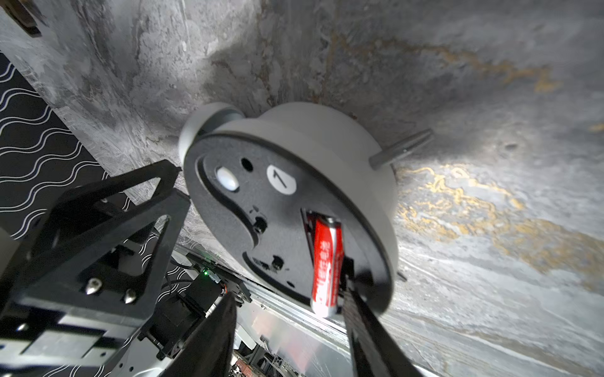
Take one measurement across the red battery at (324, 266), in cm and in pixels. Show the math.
Real size: about 1.3 cm
Edges: (313, 266), (341, 267)
Size in pixels = sqrt((341 - 313)^2 + (267 - 266)^2) = 28 px
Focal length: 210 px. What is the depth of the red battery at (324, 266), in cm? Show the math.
Distance = focal length * real size / size in pixels = 210 * 1.3 / 28 = 9.8 cm
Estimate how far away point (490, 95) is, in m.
0.075
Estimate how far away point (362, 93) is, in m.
0.097
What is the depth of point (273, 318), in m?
0.440
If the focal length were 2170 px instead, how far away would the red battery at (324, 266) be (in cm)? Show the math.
Distance = focal length * real size / size in pixels = 2170 * 1.3 / 28 = 100.8 cm
